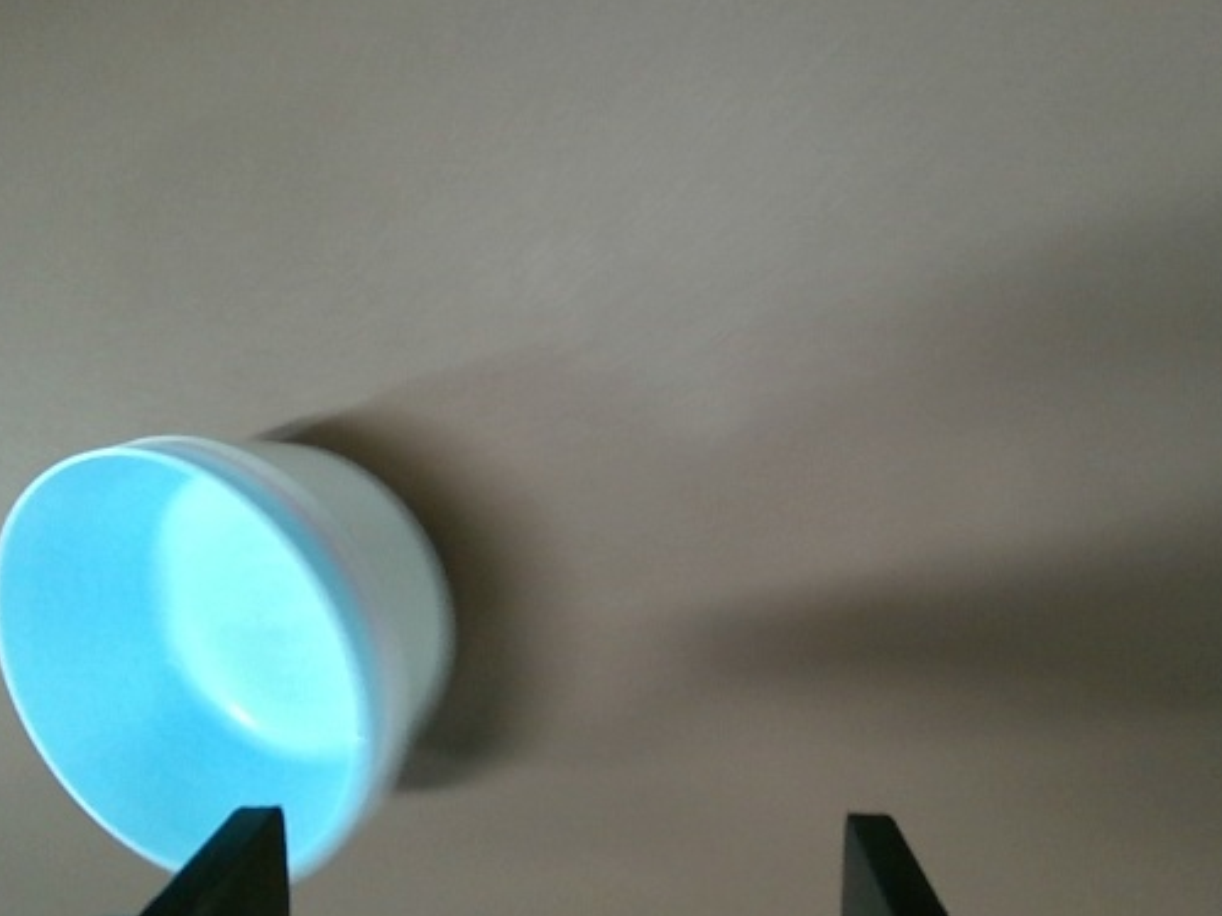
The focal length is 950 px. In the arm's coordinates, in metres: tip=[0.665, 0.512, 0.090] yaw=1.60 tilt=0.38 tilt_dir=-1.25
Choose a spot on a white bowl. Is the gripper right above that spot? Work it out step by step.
White bowl: pixel (395, 586)
Spot straight below the gripper: (721, 640)
Offset right in the picture ≈ -0.079 m
Offset up in the picture ≈ 0.016 m
Picture right, in the arm's axes = (cos(yaw), sin(yaw)) = (cos(1.60), sin(1.60)) = (-0.029, 1.000)
Picture up, in the arm's axes = (-sin(yaw), cos(yaw)) = (-1.000, -0.029)
Move = offset right · picture right + offset up · picture up = -0.079 · (-0.029, 1.000) + 0.016 · (-1.000, -0.029) = (-0.014, -0.079) m
New position = tip + move = (0.665, 0.512) + (-0.014, -0.079) = (0.651, 0.433) m
Distance to move = √((-0.014)² + (-0.079)²) = 0.080 m
Lined up (within 0.02 m)? 0.080 ≥ 0.02, so no
